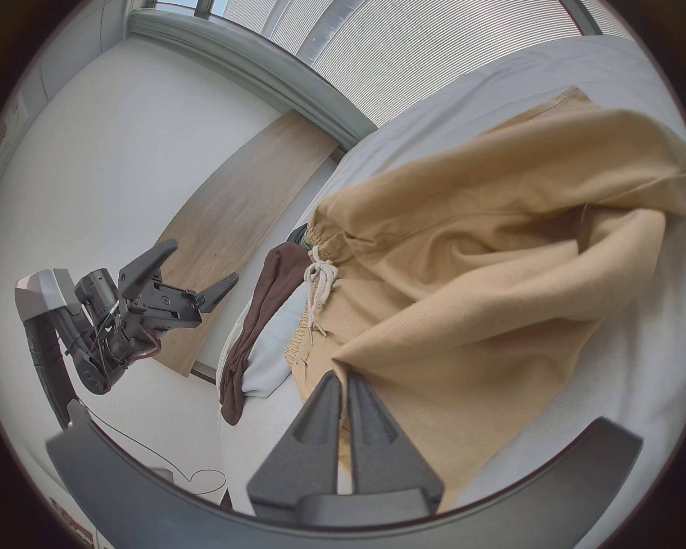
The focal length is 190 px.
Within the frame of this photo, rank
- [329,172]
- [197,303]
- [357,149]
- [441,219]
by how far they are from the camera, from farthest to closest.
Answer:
[329,172], [357,149], [197,303], [441,219]

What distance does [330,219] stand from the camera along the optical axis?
0.224 metres

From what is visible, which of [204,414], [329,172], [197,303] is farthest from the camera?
[329,172]

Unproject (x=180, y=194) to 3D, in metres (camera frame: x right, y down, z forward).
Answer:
(-0.744, -0.365, 0.641)

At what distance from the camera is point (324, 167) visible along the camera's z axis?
1008 millimetres

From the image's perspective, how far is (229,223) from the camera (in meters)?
0.727

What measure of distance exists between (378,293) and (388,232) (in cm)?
5.9

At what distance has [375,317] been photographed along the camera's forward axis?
0.545 feet

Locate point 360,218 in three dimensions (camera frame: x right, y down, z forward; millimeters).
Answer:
(15, -48, 155)

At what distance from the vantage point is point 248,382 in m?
0.278

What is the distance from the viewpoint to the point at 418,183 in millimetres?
105

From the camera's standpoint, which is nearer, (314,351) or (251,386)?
(314,351)

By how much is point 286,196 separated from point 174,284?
0.652 metres

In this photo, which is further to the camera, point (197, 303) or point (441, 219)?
point (197, 303)

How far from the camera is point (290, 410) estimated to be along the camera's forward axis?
19.6cm

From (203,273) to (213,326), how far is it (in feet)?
0.742

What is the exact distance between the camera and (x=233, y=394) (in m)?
0.292

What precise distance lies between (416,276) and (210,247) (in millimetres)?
832

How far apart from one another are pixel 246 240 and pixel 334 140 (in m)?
0.855

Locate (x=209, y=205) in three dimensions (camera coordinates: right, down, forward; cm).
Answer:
(-58.8, -30.3, 68.2)

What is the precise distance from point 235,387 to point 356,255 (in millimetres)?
329

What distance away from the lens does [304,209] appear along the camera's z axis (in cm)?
92.8

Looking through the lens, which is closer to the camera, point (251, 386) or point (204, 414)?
point (251, 386)
